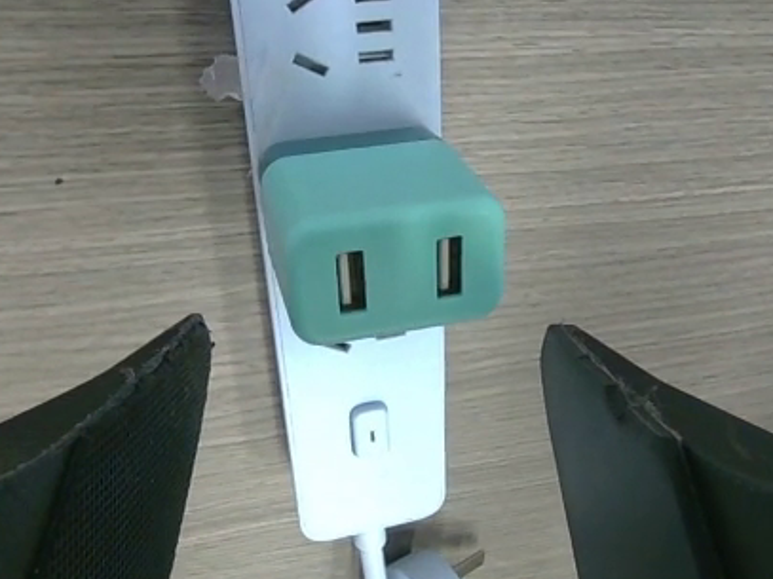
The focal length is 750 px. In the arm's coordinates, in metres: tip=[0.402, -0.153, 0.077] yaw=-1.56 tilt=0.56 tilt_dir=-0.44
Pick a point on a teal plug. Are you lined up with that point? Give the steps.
Teal plug: at (386, 234)
Spot straight below the gripper: (324, 229)
Gap right in the image ≈ -0.002 m
Gap up in the image ≈ 0.026 m
Image right, in the arm's axes = (cos(yaw), sin(yaw)) = (cos(-1.56), sin(-1.56)) = (0.011, -1.000)
Image up, in the arm's axes = (-sin(yaw), cos(yaw)) = (1.000, 0.011)
Move = gap right · image right + gap up · image up = -0.002 · (0.011, -1.000) + 0.026 · (1.000, 0.011) = (0.026, 0.002) m
Goal = tip + move = (0.402, -0.153) + (0.026, 0.002) = (0.428, -0.151) m
Distance to move = √(0.026² + 0.002²) = 0.026 m
Lined up (within 0.02 m)? 0.026 ≥ 0.02, so no
